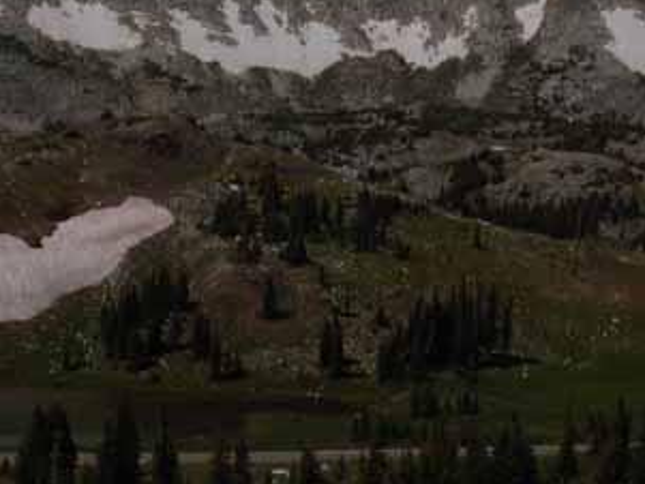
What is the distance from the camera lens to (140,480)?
254 feet

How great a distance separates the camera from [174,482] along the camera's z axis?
3061 inches

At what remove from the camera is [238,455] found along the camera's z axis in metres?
76.8

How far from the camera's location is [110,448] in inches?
2993

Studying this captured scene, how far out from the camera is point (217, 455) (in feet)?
249

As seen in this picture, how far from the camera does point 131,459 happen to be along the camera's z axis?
2987 inches

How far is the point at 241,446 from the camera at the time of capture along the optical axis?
251 ft

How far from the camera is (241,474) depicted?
75.1 metres
